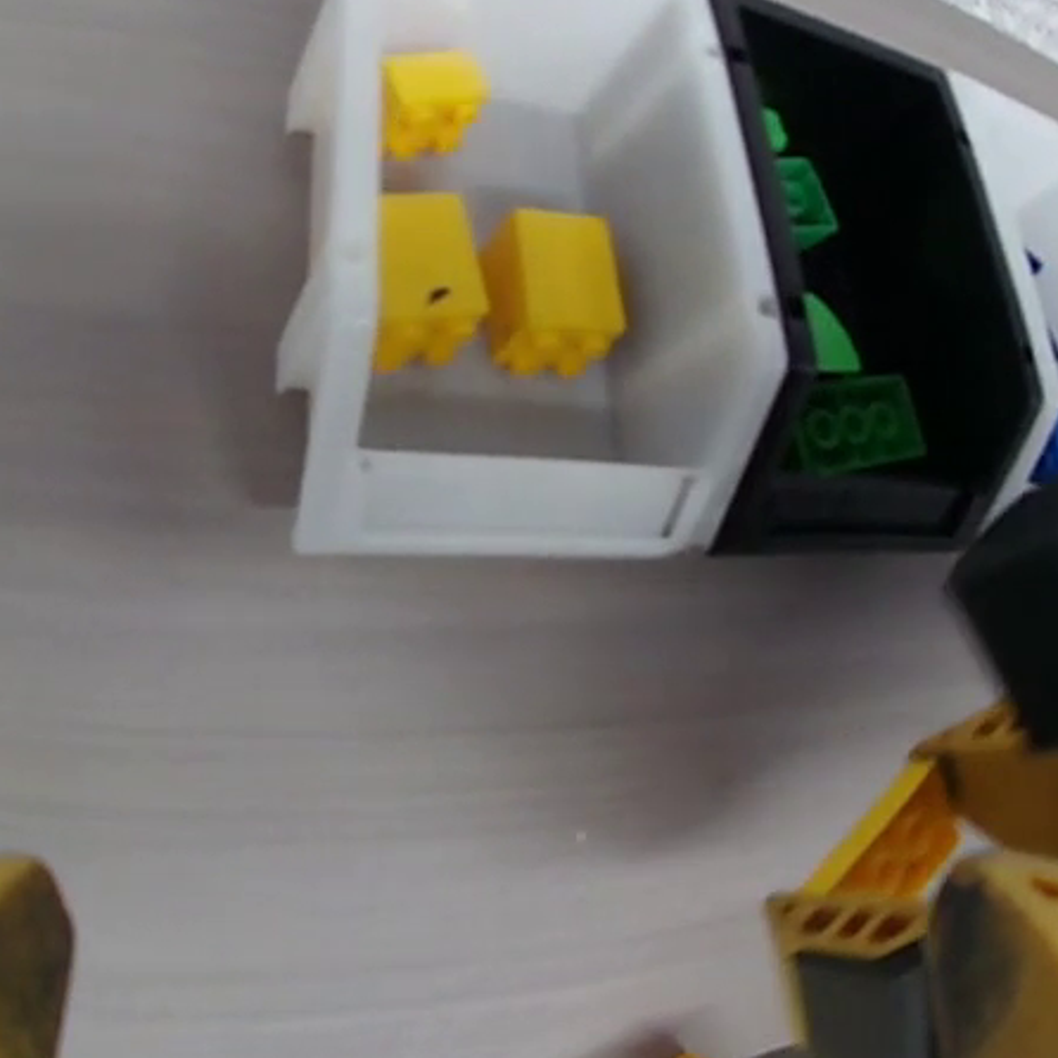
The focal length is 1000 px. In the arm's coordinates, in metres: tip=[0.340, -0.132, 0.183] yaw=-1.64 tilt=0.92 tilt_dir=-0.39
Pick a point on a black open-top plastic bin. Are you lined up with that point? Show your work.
Black open-top plastic bin: pixel (874, 518)
Going straight down, the gripper lands at: (227, 861)
Offset right in the picture ≈ 0.191 m
Offset up in the picture ≈ 0.104 m
Picture right, in the arm's axes = (cos(yaw), sin(yaw)) = (cos(-1.64), sin(-1.64)) = (-0.069, -0.998)
Picture up, in the arm's axes = (-sin(yaw), cos(yaw)) = (0.998, -0.069)
Move = offset right * picture right + offset up * picture up = 0.191 * (-0.069, -0.998) + 0.104 * (0.998, -0.069) = (0.091, -0.198) m
Target = tip + move = (0.340, -0.132) + (0.091, -0.198) = (0.431, -0.330) m
Length of the move = sqrt(0.091^2 + (-0.198)^2) = 0.218 m
Lined up (within 0.02 m)? 0.218 >= 0.02, so no
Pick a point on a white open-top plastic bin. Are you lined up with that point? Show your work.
White open-top plastic bin: pixel (506, 504)
Going straight down, the gripper lands at: (227, 861)
Offset right in the picture ≈ 0.061 m
Offset up in the picture ≈ 0.094 m
Picture right, in the arm's axes = (cos(yaw), sin(yaw)) = (cos(-1.64), sin(-1.64)) = (-0.069, -0.998)
Picture up, in the arm's axes = (-sin(yaw), cos(yaw)) = (0.998, -0.069)
Move = offset right * picture right + offset up * picture up = 0.061 * (-0.069, -0.998) + 0.094 * (0.998, -0.069) = (0.090, -0.067) m
Target = tip + move = (0.340, -0.132) + (0.090, -0.067) = (0.430, -0.199) m
Length of the move = sqrt(0.090^2 + (-0.067)^2) = 0.112 m
Lined up (within 0.02 m)? 0.112 >= 0.02, so no
